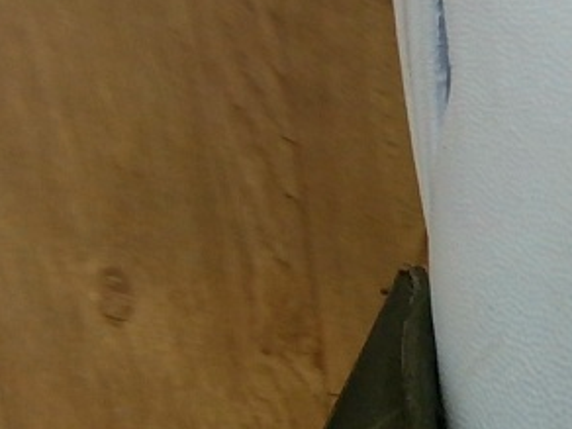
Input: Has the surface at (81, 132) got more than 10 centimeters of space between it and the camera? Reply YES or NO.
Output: YES.
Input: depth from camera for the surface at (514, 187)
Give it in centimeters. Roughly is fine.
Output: That's 7 centimeters.
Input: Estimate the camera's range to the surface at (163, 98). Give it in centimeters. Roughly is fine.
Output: 18 centimeters.
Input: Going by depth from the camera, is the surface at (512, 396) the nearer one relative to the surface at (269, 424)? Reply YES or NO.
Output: YES.
